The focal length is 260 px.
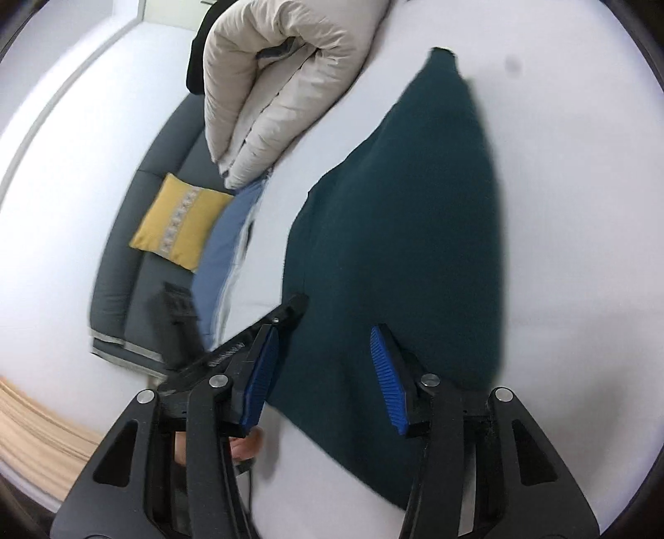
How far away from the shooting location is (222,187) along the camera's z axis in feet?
3.95

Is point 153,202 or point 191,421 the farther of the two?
point 153,202

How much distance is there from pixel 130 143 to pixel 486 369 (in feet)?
6.62

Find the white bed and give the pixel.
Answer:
[581, 290]

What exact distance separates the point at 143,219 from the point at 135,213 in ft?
0.24

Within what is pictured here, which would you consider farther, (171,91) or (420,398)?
(171,91)

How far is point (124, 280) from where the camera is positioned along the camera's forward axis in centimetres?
104.3

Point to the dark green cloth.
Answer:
[399, 232]

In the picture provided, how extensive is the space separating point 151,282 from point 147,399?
4.338 ft

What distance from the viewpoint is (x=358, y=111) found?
33.2 centimetres

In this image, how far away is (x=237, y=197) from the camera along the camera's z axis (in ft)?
3.05

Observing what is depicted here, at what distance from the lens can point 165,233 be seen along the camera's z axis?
99.8 centimetres

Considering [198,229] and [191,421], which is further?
[198,229]

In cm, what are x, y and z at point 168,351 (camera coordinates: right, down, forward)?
(-14.4, 7.8, 19.5)

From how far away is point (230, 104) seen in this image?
1.946ft

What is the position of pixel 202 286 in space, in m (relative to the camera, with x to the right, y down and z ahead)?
(-0.444, 0.071, 0.854)

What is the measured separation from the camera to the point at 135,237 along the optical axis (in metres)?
0.99

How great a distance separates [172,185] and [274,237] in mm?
931

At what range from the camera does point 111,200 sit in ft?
3.89
